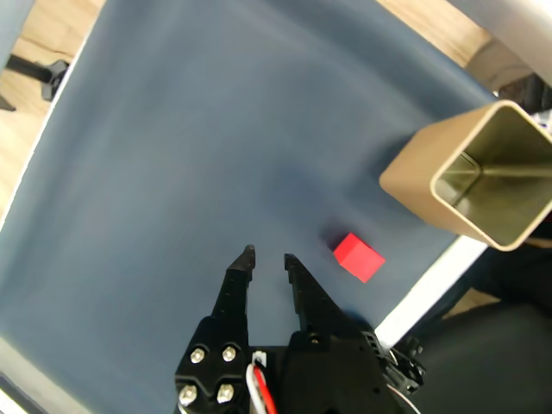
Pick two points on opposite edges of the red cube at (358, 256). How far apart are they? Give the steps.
Real size ≈ 3.1 cm
Opposite edges: (347, 270), (368, 245)
Apparent size = √((368 - 347)² + (270 - 245)²) = 33 px
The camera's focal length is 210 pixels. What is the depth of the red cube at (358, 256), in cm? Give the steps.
Depth = focal length × real size / apparent size = 210 × 3.1 / 33 = 19.7 cm
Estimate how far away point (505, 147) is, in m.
0.173
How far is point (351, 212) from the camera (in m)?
0.232
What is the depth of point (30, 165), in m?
0.245
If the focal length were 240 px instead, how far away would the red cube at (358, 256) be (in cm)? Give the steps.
Depth = focal length × real size / apparent size = 240 × 3.1 / 33 = 22.5 cm
